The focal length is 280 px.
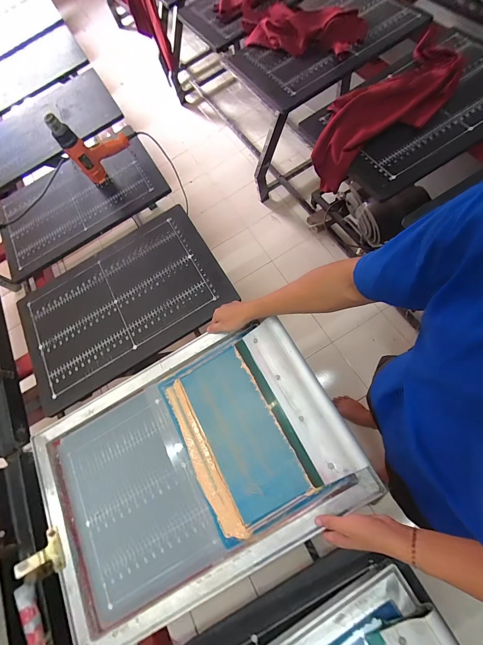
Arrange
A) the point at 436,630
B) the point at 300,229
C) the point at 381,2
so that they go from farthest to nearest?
the point at 300,229 > the point at 381,2 > the point at 436,630

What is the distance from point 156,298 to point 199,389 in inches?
11.77

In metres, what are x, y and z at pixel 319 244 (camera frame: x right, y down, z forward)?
(0.485, -0.485, 1.757)

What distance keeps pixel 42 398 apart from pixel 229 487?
1.882ft

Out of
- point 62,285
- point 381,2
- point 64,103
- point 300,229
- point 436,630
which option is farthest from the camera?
point 300,229

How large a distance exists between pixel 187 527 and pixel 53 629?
32.9cm

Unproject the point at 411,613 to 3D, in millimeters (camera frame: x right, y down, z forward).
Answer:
(284, 485, 473)

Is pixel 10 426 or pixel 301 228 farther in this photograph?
pixel 301 228

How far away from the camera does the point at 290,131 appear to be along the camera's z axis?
1.97 m

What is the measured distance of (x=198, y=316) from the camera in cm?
76.6

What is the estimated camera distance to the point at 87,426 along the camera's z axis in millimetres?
705

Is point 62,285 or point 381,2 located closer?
point 62,285

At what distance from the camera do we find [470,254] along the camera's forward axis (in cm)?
25.1

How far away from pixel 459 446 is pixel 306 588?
0.44 meters

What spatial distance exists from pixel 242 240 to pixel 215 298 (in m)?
1.21

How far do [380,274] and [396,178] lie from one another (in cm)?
57.3

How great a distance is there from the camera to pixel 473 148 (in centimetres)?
77.1

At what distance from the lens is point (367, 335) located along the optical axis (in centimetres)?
148.8

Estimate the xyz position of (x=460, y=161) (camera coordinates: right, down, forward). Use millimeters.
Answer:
(599, -441, 775)

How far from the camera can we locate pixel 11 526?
66.2 cm

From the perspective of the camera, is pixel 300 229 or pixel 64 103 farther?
pixel 300 229

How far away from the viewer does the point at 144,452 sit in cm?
67.1

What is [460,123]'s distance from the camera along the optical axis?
2.601 feet
